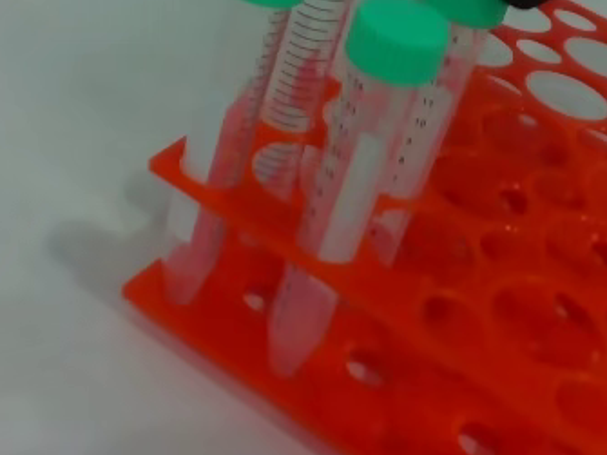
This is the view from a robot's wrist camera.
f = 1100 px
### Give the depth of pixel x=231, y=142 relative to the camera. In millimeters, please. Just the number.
270

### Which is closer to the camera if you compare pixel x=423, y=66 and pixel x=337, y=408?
pixel x=423, y=66

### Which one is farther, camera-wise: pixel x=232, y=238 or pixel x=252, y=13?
pixel x=232, y=238

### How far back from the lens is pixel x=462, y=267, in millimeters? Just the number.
282

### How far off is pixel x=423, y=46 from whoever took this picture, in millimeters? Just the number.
231

